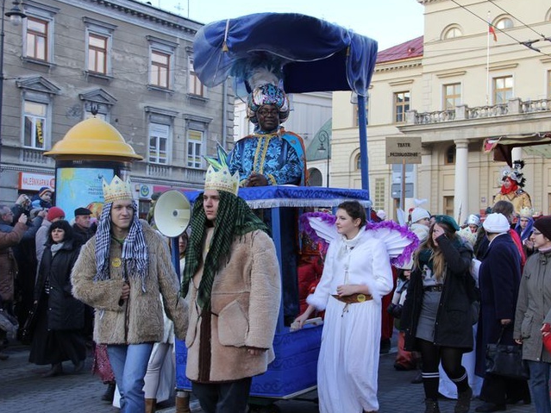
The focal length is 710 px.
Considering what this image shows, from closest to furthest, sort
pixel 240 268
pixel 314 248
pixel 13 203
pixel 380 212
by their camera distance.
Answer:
pixel 240 268, pixel 314 248, pixel 380 212, pixel 13 203

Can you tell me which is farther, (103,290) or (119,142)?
(119,142)

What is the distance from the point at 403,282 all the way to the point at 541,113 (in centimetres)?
3123

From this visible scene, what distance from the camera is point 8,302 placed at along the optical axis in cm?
973

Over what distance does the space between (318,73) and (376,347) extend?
4.03 metres

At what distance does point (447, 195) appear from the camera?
141ft

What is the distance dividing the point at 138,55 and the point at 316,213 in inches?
1058

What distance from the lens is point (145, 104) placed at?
31835 millimetres

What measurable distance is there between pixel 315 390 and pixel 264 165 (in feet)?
7.49

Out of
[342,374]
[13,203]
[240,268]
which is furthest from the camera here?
[13,203]

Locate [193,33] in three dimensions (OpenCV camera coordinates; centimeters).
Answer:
(-397, -841, 3430)

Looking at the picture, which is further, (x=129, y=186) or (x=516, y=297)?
(x=516, y=297)

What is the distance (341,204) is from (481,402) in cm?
294

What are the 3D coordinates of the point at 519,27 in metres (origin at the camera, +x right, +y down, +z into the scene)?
(13.65, -10.03, 39.50)

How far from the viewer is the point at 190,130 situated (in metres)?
34.0

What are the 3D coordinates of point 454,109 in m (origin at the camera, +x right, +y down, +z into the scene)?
(10.30, -5.55, 40.58)

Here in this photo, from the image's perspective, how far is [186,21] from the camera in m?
33.3

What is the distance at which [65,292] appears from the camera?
27.9ft

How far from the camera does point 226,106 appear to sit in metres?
35.9

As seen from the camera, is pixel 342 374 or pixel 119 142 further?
pixel 119 142

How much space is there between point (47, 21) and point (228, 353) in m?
26.0

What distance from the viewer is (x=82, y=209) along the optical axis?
9524 millimetres

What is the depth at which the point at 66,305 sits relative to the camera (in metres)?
8.51
